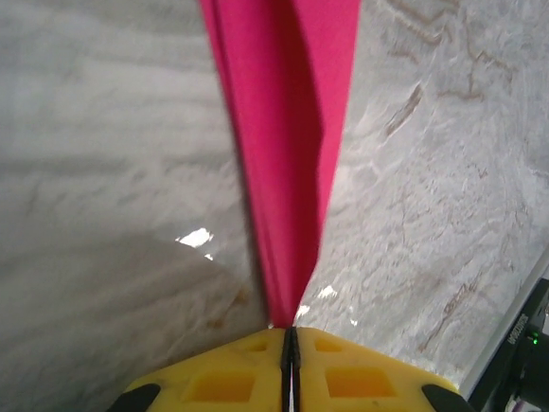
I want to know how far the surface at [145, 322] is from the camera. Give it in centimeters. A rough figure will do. 7 centimeters
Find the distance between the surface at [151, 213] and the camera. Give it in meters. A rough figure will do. 0.07 meters
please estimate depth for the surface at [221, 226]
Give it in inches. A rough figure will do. 3 inches
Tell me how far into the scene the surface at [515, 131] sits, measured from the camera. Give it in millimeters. 204 millimeters
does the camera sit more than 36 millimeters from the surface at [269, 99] Yes
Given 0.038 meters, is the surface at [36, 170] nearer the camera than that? No
